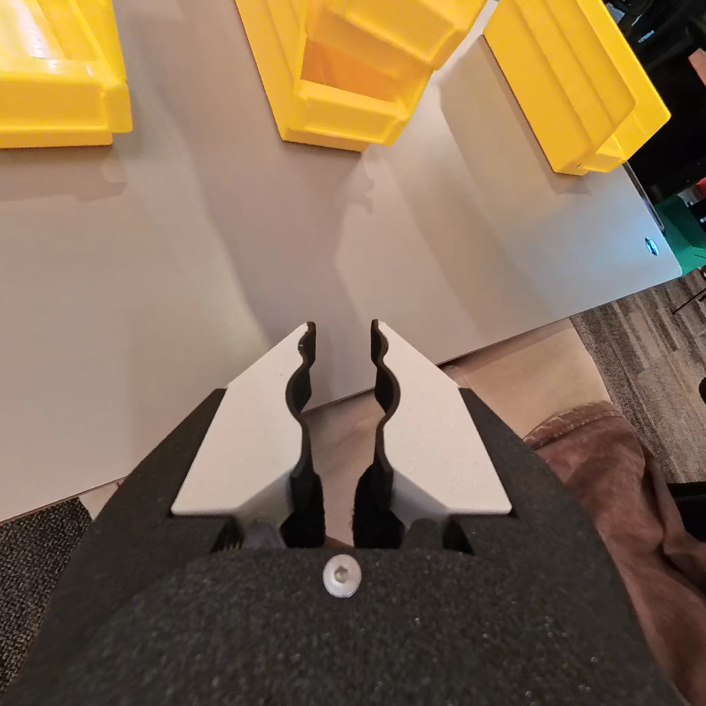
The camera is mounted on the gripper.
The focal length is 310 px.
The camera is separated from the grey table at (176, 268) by 0.186 meters.
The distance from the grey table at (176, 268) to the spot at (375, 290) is 0.138 meters.
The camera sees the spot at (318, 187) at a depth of 0.255 meters.
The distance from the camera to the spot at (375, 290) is 0.248 meters.
